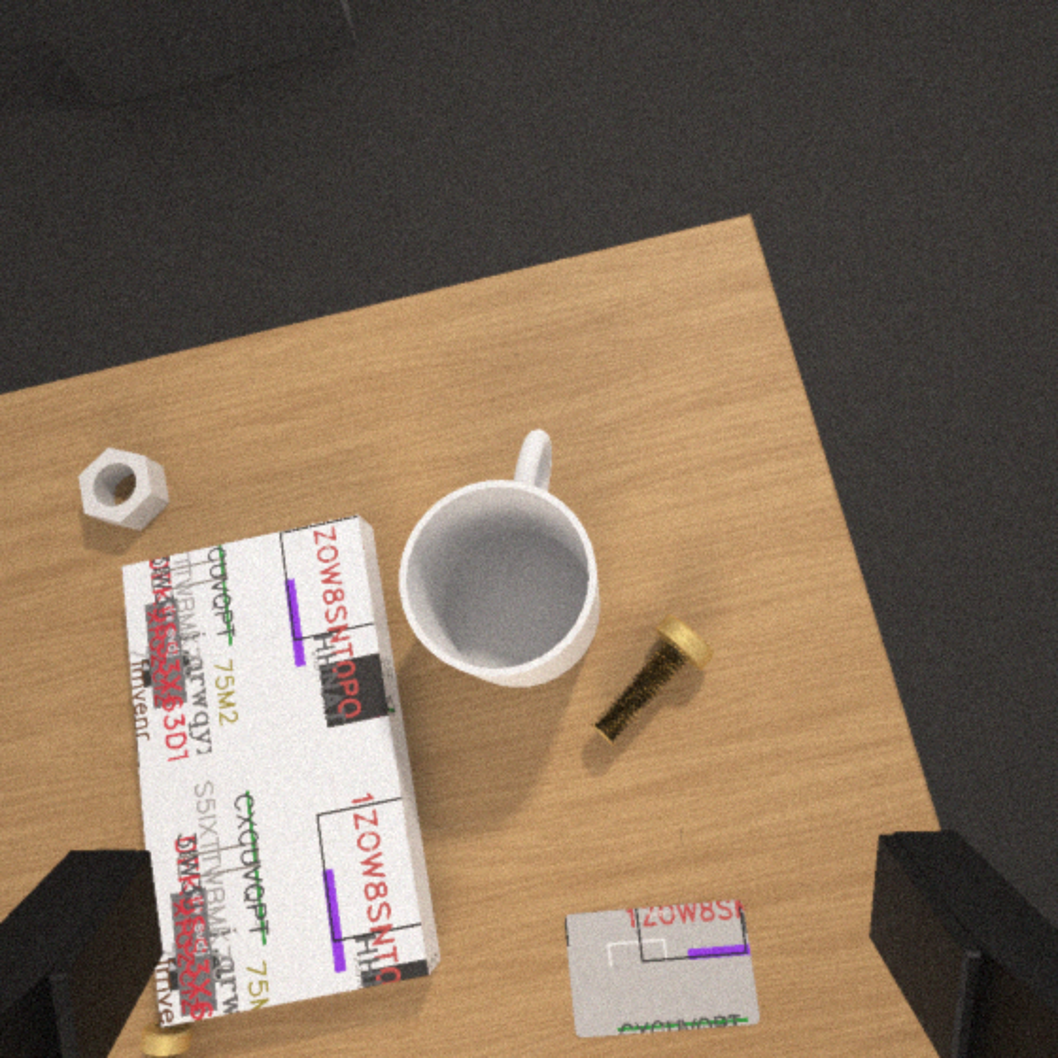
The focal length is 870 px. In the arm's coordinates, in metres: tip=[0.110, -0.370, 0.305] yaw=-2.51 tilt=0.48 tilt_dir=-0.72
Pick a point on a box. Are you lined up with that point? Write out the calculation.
Box: pixel (274, 773)
Where the gripper would land: (587, 781)
Gap right in the picture ≈ -0.149 m
Gap up in the picture ≈ 0.008 m
Picture right, in the arm's axes = (cos(yaw), sin(yaw)) = (cos(-2.51), sin(-2.51)) = (-0.807, -0.590)
Picture up, in the arm's axes = (-sin(yaw), cos(yaw)) = (0.590, -0.807)
Move = gap right · picture right + gap up · picture up = -0.149 · (-0.807, -0.590) + 0.008 · (0.590, -0.807) = (0.125, 0.081) m
Goal = tip + move = (0.110, -0.370) + (0.125, 0.081) = (0.235, -0.289) m
Length of the move = √(0.125² + 0.081²) = 0.149 m
Lined up (within 0.02 m)? 0.149 ≥ 0.02, so no
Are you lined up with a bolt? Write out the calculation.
Bolt: pixel (656, 675)
Where the gripper would land: (587, 781)
Gap right in the picture ≈ 0.037 m
Gap up in the picture ≈ 0.050 m
Picture right, in the arm's axes = (cos(yaw), sin(yaw)) = (cos(-2.51), sin(-2.51)) = (-0.807, -0.590)
Picture up, in the arm's axes = (-sin(yaw), cos(yaw)) = (0.590, -0.807)
Move = gap right · picture right + gap up · picture up = 0.037 · (-0.807, -0.590) + 0.050 · (0.590, -0.807) = (0.000, -0.062) m
Goal = tip + move = (0.110, -0.370) + (0.000, -0.062) = (0.110, -0.432) m
Length of the move = √(0.000² + (-0.062)²) = 0.062 m
Lined up (within 0.02 m)? 0.062 ≥ 0.02, so no
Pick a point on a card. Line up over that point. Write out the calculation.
Card: pixel (660, 968)
Where the gripper would land: (587, 781)
Gap right in the picture ≈ 0.032 m
Gap up in the picture ≈ -0.085 m
Picture right, in the arm's axes = (cos(yaw), sin(yaw)) = (cos(-2.51), sin(-2.51)) = (-0.807, -0.590)
Picture up, in the arm's axes = (-sin(yaw), cos(yaw)) = (0.590, -0.807)
Move = gap right · picture right + gap up · picture up = 0.032 · (-0.807, -0.590) + (-0.085) · (0.590, -0.807) = (-0.076, 0.050) m
Goal = tip + move = (0.110, -0.370) + (-0.076, 0.050) = (0.034, -0.320) m
Length of the move = √((-0.076)² + 0.050²) = 0.091 m
Already lined up (within 0.02 m)? 0.091 ≥ 0.02, so no
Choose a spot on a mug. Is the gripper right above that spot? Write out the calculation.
Mug: pixel (503, 577)
Where the gripper would land: (587, 781)
Gap right in the picture ≈ -0.040 m
Gap up in the picture ≈ 0.105 m
Picture right, in the arm's axes = (cos(yaw), sin(yaw)) = (cos(-2.51), sin(-2.51)) = (-0.807, -0.590)
Picture up, in the arm's axes = (-sin(yaw), cos(yaw)) = (0.590, -0.807)
Move = gap right · picture right + gap up · picture up = -0.040 · (-0.807, -0.590) + 0.105 · (0.590, -0.807) = (0.094, -0.061) m
Goal = tip + move = (0.110, -0.370) + (0.094, -0.061) = (0.204, -0.431) m
Length of the move = √(0.094² + (-0.061)²) = 0.112 m
Lined up (within 0.02 m)? 0.112 ≥ 0.02, so no
